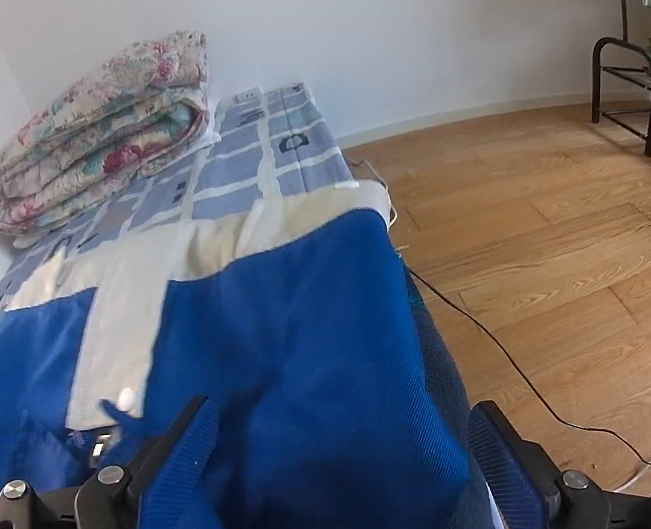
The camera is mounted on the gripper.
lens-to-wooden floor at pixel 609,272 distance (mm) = 627
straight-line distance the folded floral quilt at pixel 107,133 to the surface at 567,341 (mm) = 1092
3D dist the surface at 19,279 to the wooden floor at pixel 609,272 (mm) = 1385
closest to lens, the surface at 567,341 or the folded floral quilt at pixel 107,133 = surface at 567,341
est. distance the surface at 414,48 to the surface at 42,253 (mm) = 1459
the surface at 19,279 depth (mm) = 708
